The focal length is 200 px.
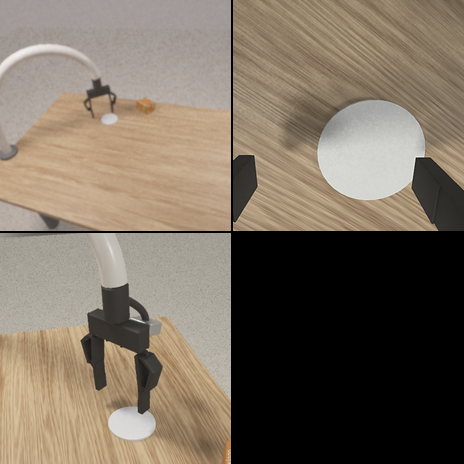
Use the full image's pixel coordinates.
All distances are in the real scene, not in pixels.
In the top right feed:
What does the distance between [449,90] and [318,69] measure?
0.10 metres

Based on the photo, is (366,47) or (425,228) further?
(425,228)

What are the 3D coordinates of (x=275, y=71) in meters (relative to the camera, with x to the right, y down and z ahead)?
(-0.055, -0.033, 0.147)

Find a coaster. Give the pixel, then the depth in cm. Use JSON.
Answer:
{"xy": [370, 149], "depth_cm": 16.6}

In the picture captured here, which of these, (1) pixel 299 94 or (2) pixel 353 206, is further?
(2) pixel 353 206

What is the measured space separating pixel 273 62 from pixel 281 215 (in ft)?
0.44

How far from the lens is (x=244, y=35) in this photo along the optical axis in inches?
5.45

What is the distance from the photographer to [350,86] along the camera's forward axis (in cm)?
15.5

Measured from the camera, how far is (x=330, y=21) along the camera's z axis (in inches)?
5.58

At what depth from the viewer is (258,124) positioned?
0.16 m

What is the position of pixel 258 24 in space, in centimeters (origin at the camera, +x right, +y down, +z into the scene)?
(-6.4, -6.4, 13.7)

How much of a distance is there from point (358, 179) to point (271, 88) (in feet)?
0.34

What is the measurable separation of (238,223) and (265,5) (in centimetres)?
18.5

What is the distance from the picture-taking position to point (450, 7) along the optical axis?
14.8cm

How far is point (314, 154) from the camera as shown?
16.7cm

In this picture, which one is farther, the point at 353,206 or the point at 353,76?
the point at 353,206

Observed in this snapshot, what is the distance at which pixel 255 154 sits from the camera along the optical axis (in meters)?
0.16

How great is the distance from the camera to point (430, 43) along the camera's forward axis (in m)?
0.15
